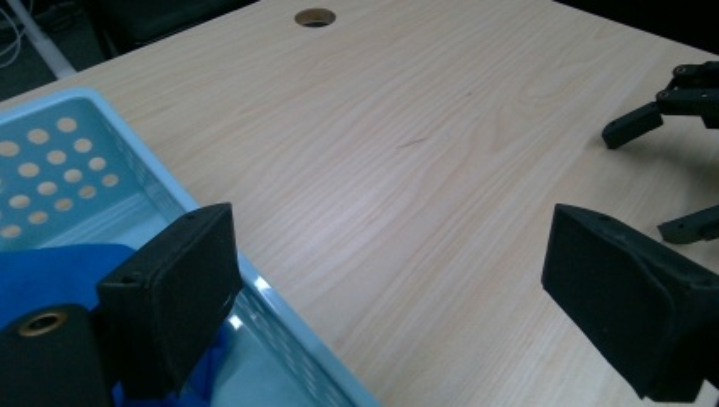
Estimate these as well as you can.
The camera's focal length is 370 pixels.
> Is the spot at pixel (696, 134) at a shallower depth than the spot at pixel (175, 197)?
No
> So how far is the spot at pixel (175, 197) from the spot at pixel (557, 380)? (Unit: inches) No need to be exact. Number only.
8
> Taking depth into account, what's the distance between the spot at pixel (696, 134) and the spot at pixel (384, 311)? (Unit: inches) No need to be exact. Number only.
13
> Guess how far the spot at pixel (677, 160) is from the lens. (Unit: inches) No need to be exact. Number only.
12
> In terms of distance from the camera, does the spot at pixel (450, 267) exceed the spot at pixel (557, 380)?
Yes
> If I'm looking through this camera, how far away is the spot at pixel (451, 294)? (Unit: inches) No need to be exact. Number only.
9
> In this image, is the spot at pixel (384, 311) over 20 in away from the camera?
No
